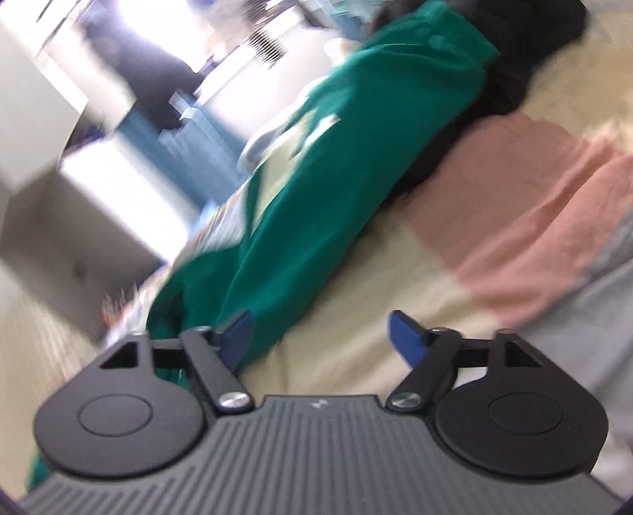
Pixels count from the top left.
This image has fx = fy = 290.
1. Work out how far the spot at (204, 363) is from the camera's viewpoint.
Roughly 70 millimetres from the viewpoint.
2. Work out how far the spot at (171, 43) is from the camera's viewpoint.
Roughly 861 millimetres from the viewpoint.
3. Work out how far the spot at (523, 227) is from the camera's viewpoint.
Roughly 180 millimetres from the viewpoint.
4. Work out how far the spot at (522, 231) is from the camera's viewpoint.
Roughly 179 millimetres from the viewpoint.
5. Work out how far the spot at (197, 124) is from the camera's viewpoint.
Roughly 1374 millimetres from the viewpoint.
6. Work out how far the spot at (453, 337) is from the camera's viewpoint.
Roughly 85 millimetres from the viewpoint.
